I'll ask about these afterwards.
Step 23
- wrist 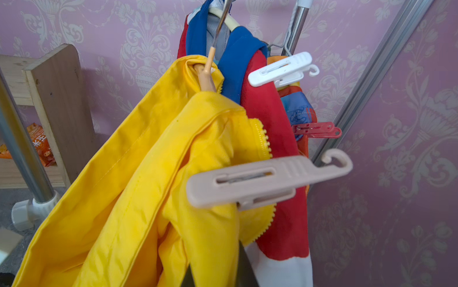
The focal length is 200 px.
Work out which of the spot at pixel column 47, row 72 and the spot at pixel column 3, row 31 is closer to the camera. The spot at pixel column 47, row 72
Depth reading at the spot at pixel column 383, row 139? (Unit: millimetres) 482 millimetres
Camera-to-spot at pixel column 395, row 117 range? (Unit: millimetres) 466 millimetres
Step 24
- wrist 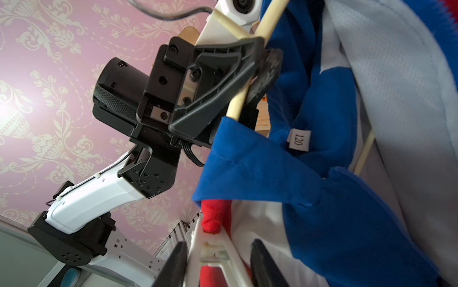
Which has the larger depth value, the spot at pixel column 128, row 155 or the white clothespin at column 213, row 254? The spot at pixel column 128, row 155
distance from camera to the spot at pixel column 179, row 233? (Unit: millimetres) 814 millimetres
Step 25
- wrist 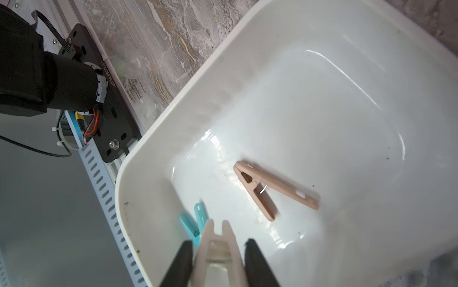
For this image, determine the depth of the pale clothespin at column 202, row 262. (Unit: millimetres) 81 millimetres
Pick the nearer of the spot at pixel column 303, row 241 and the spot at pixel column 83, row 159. The spot at pixel column 303, row 241
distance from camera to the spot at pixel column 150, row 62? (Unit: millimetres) 245 millimetres
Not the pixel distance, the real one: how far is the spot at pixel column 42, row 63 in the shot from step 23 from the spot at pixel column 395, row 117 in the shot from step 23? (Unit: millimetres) 735 millimetres
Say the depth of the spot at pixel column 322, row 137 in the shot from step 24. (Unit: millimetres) 137 millimetres
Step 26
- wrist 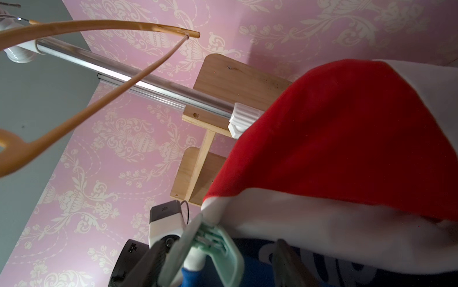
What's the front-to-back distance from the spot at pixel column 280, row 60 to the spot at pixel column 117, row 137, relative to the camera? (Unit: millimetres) 242 millimetres
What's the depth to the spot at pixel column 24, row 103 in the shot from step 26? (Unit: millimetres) 682 millimetres
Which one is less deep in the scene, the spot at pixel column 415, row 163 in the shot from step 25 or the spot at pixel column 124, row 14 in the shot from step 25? The spot at pixel column 415, row 163 in the shot from step 25
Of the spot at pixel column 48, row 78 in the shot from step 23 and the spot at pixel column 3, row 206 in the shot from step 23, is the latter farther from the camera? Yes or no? Yes
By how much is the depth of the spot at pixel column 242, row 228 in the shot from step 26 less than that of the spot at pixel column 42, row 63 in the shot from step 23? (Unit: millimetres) 212 millimetres
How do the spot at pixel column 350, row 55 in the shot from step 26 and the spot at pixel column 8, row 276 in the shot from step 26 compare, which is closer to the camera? The spot at pixel column 350, row 55 in the shot from step 26
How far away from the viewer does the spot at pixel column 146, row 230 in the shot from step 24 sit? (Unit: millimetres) 803 millimetres
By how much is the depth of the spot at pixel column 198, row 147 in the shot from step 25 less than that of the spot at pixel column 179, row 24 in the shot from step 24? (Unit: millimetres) 465 millimetres
